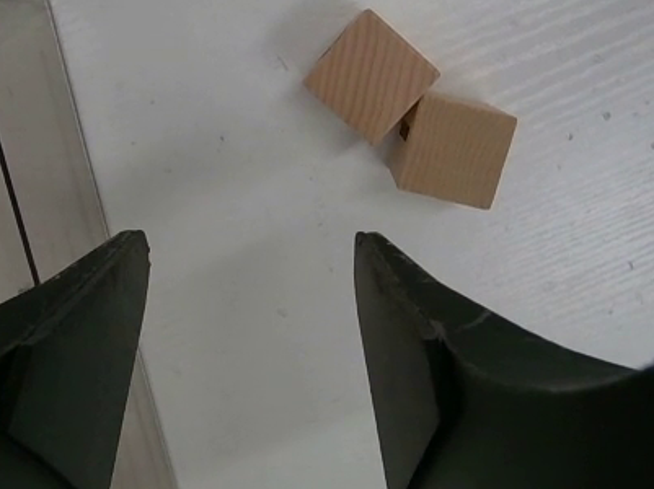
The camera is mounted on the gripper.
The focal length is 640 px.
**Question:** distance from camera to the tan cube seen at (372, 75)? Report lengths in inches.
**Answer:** 7.4

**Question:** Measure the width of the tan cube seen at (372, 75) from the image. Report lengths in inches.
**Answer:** 1.2

